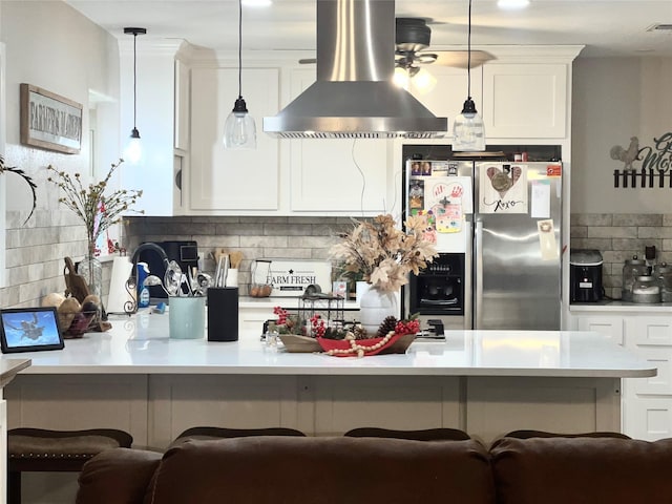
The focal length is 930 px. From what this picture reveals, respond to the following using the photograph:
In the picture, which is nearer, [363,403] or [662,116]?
[363,403]

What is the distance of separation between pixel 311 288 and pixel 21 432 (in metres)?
2.65

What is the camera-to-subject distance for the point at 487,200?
17.8 ft

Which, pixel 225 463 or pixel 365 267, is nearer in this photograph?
pixel 225 463

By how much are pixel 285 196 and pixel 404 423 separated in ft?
8.75

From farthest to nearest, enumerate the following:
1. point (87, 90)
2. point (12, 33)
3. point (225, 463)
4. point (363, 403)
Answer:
point (87, 90) > point (12, 33) > point (363, 403) > point (225, 463)

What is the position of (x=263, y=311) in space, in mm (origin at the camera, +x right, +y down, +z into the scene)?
(-434, 353, 5543)

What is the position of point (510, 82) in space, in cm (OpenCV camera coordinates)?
(105, -102, 561)

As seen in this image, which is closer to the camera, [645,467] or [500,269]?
[645,467]

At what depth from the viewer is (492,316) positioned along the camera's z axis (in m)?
5.41

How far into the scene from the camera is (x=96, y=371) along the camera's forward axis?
125 inches

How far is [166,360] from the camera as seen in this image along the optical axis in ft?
10.7

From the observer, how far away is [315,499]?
6.49 feet

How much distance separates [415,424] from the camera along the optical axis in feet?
11.0

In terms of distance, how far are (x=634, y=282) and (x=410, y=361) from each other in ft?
9.50

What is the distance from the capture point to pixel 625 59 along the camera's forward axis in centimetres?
600

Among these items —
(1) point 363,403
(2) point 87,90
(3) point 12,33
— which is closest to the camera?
(1) point 363,403

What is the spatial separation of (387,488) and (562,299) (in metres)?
3.72

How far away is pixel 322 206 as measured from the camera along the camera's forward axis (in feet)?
18.9

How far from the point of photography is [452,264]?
18.1 ft

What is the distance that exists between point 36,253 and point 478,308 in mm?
2469

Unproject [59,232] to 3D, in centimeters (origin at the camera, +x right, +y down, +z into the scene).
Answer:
(-140, -10, 472)

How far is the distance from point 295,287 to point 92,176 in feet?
4.68
